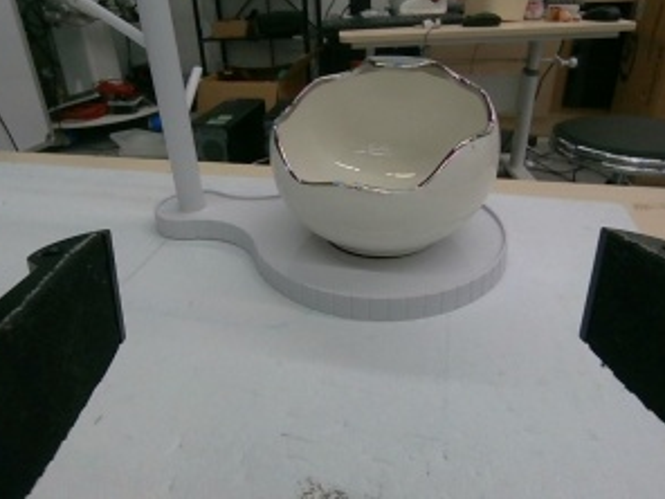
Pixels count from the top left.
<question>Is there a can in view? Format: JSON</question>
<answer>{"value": false}</answer>
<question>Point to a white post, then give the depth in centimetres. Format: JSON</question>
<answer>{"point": [160, 84], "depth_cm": 33}</answer>
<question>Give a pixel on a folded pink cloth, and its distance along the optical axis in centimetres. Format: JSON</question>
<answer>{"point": null, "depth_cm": null}</answer>
